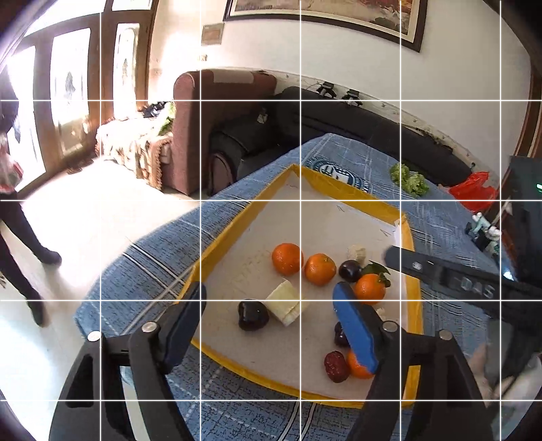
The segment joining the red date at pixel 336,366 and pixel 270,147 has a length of 145.4 cm.
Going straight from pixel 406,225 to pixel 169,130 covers 174.6 cm.
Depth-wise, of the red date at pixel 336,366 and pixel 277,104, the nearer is the red date at pixel 336,366.
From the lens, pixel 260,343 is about 16.6 cm away.
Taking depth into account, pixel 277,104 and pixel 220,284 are 165.4 cm apart.
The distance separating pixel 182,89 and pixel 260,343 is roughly 131.3 cm.
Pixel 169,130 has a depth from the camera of 143.4 cm.
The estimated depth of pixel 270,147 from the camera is 141.7 cm.
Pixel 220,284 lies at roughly 20.3 cm from the camera.
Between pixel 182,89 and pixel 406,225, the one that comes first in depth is pixel 406,225.
